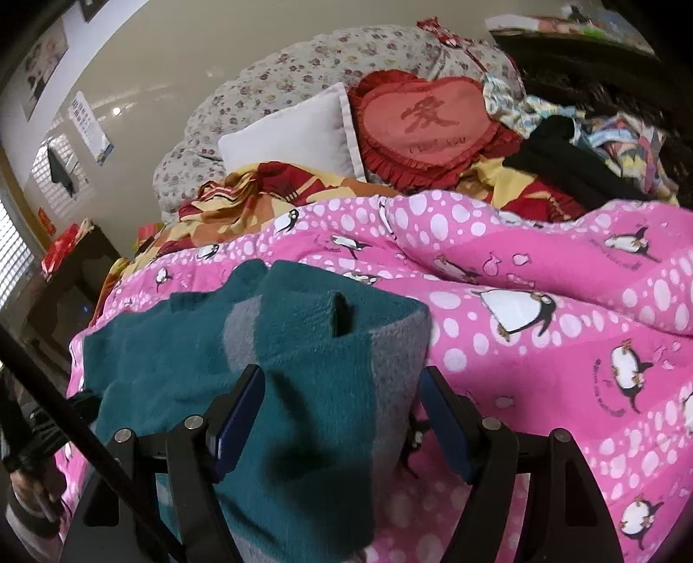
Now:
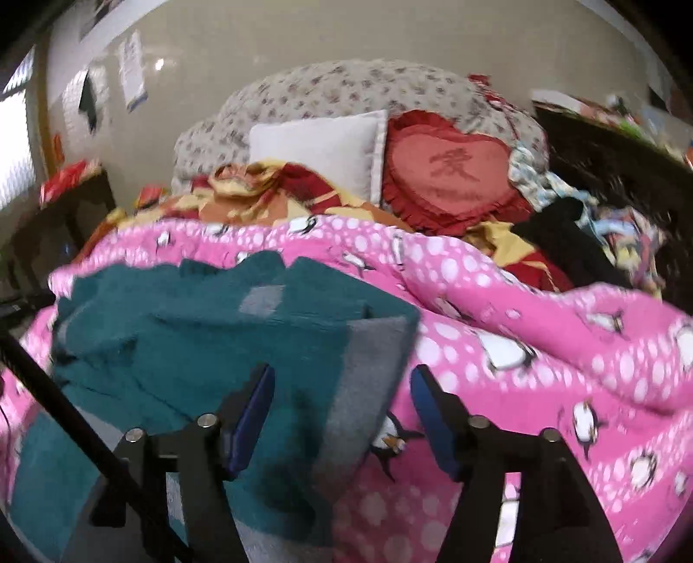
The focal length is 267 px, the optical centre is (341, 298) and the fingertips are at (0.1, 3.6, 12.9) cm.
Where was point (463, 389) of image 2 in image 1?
[473, 365]
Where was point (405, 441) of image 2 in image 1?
[422, 432]
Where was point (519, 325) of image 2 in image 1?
[531, 271]
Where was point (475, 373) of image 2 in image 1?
[485, 343]
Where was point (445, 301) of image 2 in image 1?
[445, 261]
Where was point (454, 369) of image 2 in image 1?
[459, 344]
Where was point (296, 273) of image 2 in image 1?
[273, 279]
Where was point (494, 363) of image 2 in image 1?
[505, 327]
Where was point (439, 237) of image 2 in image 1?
[421, 193]
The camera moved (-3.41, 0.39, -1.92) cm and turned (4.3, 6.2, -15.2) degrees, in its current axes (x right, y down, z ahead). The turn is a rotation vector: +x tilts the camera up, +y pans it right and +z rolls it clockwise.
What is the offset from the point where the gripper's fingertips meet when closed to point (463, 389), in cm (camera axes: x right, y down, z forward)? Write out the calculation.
Match in image 1: (473, 365)
Lens distortion: too large to triangulate
Depth by eye ≈ 15.8 cm
Right of the camera ≈ 8.1 cm
Down from the camera ≈ 6.1 cm
Offset = (right, down, depth) - fingertips = (8.1, 6.1, 15.8) - (0.1, 3.6, 12.9) = (8.0, 2.5, 2.9) cm
Is that point where the fingertips would close? no
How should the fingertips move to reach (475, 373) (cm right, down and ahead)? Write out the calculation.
Match in image 1: (485, 343)
Lens distortion: too large to triangulate
Depth by eye ≈ 15.8 cm
Right of the camera ≈ 9.0 cm
Down from the camera ≈ 5.0 cm
Offset = (right, down, depth) - fingertips = (9.0, 5.0, 15.8) - (0.1, 3.6, 12.9) = (8.9, 1.4, 2.9) cm
Is that point where the fingertips would close? no
